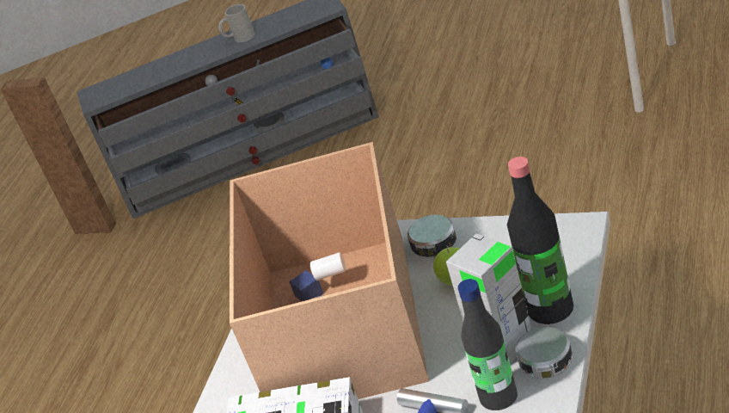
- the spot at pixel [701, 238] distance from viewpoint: 3.23 meters.
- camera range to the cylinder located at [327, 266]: 2.11 meters.
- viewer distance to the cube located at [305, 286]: 2.13 meters.
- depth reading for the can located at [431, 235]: 2.16 meters.
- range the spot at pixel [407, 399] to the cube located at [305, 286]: 0.34 meters.
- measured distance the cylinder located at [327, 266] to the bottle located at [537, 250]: 0.41 meters.
